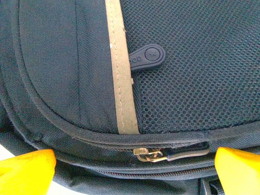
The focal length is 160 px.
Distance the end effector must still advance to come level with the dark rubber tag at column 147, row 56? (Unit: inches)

1.7

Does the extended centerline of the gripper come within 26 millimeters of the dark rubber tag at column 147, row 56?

no

